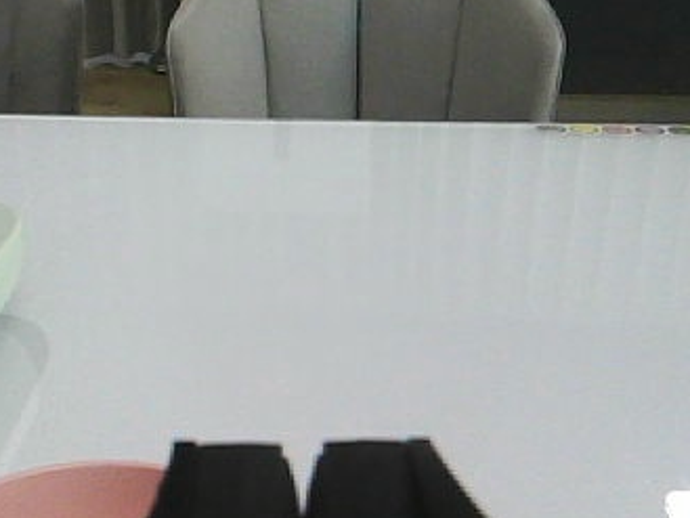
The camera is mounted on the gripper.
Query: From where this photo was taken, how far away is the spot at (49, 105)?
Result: 1529 millimetres
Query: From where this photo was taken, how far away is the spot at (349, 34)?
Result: 1352 millimetres
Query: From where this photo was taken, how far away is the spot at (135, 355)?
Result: 531 millimetres
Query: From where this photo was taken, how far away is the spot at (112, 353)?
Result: 532 millimetres
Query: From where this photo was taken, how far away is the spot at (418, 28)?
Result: 1329 millimetres
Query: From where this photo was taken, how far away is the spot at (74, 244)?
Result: 658 millimetres
